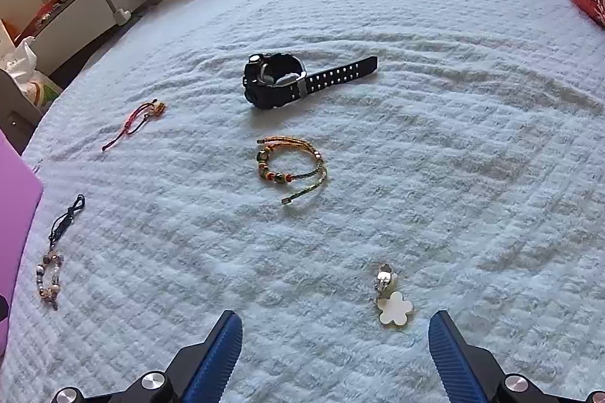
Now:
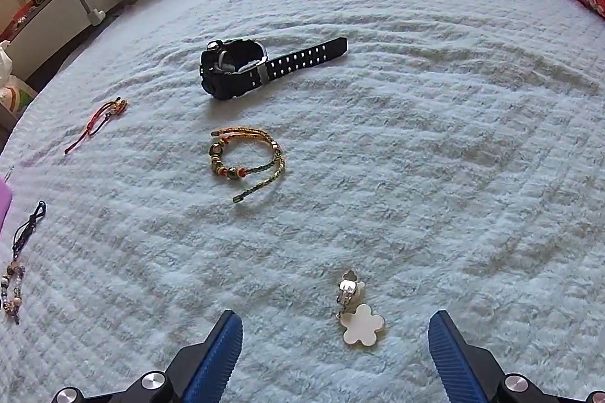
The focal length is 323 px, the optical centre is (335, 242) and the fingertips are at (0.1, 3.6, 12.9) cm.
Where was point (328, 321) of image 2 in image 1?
[366, 305]
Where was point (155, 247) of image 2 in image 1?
[207, 240]
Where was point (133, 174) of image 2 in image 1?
[179, 173]
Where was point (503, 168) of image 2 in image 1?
[513, 181]
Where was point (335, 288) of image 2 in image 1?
[373, 278]
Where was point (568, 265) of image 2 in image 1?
[565, 266]
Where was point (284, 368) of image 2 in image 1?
[329, 344]
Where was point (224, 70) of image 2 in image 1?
[266, 82]
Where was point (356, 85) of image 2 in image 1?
[387, 103]
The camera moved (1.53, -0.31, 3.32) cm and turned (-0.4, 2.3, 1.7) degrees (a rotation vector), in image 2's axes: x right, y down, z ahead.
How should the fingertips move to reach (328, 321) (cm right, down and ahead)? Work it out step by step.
Match in image 1: (366, 305)
Lens distortion: small
Without the rotation = (366, 305) rotated by (0.4, -2.3, -1.7) degrees = (355, 302)
Parallax in x = 355 - 328 = 27 px
Pixels from centre = 355 - 335 = 20 px
Depth = (focal length * move right - pixels from centre * move ahead) / parallax = (323 * 1.53 - 20 * 3.32) / 27 = (494.19 - 66.4) / 27 = 427.79 / 27 = 15.8 cm
Right of the camera = (x - centre x) * depth / focal length = (328 - 335) * 15.8 / 323 = -0.3 cm
Down from the camera = (y - centre y) * depth / focal length = (321 - 242) * 15.8 / 323 = 3.9 cm
From the fingertips = (right, down, depth) - fingertips = (-0.3, 3.9, 15.8) - (0.1, 3.6, 12.9) = (-0.4, 0.3, 2.9) cm
Would the fingertips close on that exact spot? no
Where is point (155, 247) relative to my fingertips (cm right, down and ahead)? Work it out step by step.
Match in image 1: (207, 240)
Lens distortion: too large to triangulate
Depth: about 18.9 cm
Right of the camera: about -11.9 cm
Down from the camera: about 0.3 cm
From the fingertips = (right, down, depth) - fingertips = (-11.9, 0.3, 18.9) - (0.1, 3.6, 12.9) = (-12.0, -3.3, 6.0) cm
Would the fingertips close on that exact spot? no
